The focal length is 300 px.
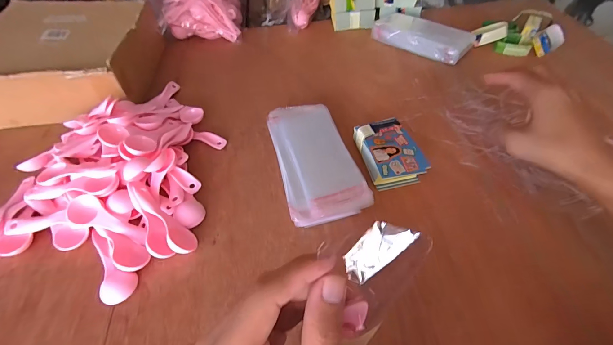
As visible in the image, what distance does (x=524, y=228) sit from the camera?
346 millimetres

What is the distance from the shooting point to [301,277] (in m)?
0.15

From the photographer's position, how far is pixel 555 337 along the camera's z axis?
0.918 ft

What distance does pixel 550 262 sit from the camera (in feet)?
1.06

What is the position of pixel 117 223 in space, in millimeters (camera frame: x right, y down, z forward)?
(-224, 60, 367)

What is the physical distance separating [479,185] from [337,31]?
1.646ft

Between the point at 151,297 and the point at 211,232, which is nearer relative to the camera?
the point at 151,297

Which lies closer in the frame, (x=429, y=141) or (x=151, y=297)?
(x=151, y=297)

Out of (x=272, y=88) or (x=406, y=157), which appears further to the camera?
(x=272, y=88)

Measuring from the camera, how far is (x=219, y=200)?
403 millimetres

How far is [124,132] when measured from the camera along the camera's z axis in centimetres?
41.6

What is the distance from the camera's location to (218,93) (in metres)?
0.57

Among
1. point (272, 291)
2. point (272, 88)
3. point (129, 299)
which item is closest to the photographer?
point (272, 291)

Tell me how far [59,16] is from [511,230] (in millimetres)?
839

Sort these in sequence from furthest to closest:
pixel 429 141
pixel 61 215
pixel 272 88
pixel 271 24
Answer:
pixel 271 24
pixel 272 88
pixel 429 141
pixel 61 215

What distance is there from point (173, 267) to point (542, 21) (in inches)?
32.61

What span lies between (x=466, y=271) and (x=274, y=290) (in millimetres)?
265

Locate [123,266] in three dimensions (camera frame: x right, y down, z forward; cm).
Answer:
(-19.5, 10.0, 33.2)

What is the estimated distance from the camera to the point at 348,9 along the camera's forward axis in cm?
68.4

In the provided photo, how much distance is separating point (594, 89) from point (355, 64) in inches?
16.90

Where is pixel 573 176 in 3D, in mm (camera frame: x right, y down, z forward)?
(249, 4, 273)

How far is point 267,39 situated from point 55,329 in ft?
2.06

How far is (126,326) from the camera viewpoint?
0.32m
